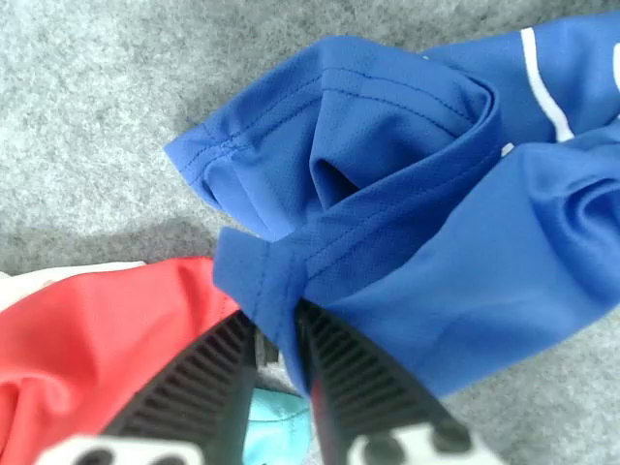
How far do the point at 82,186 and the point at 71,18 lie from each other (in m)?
0.07

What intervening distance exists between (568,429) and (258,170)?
0.673ft

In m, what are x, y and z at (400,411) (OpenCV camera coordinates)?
(0.017, 0.034, 0.084)

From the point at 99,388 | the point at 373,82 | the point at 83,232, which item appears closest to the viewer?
the point at 373,82

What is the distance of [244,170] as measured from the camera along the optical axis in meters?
0.17

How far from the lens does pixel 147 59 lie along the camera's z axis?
0.562ft

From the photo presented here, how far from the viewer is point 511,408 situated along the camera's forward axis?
8.77 inches

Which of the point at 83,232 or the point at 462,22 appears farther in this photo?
the point at 83,232

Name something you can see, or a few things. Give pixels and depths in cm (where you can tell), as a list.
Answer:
- red shirt (107, 338): 18.0 cm
- blue shirt (387, 203)

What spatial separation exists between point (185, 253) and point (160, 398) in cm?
11.7

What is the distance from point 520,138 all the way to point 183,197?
0.443 ft

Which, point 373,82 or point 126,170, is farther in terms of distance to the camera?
point 126,170

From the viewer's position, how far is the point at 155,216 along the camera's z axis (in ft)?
0.63

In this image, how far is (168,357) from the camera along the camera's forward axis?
0.17 metres

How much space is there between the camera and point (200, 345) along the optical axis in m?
0.10

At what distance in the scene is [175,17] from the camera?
0.17 m

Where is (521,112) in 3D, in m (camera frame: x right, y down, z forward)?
(0.074, -0.042, 0.152)

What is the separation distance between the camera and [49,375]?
163mm
